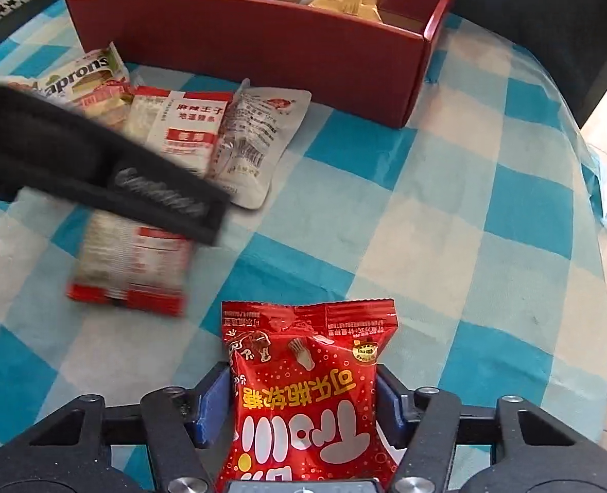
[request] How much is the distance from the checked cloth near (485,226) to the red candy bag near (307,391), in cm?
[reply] approx. 13.7 cm
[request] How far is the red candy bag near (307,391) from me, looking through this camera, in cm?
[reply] approx. 12.6 cm
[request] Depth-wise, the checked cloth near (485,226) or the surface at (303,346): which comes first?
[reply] the surface at (303,346)
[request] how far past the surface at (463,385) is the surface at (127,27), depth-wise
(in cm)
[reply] approx. 8.1 cm
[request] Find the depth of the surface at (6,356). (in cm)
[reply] approx. 15.7 cm
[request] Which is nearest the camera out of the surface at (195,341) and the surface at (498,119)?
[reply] the surface at (195,341)
